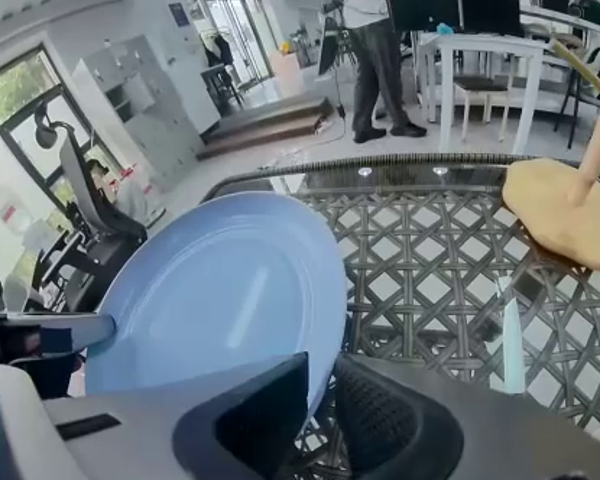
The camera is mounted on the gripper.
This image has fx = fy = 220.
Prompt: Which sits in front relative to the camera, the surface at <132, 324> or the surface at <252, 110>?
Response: the surface at <132, 324>

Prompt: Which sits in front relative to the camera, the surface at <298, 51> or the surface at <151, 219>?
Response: the surface at <151, 219>

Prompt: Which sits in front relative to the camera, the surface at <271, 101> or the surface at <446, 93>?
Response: the surface at <446, 93>

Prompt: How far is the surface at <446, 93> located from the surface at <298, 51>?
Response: 567 centimetres

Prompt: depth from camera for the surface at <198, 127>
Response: 281 centimetres

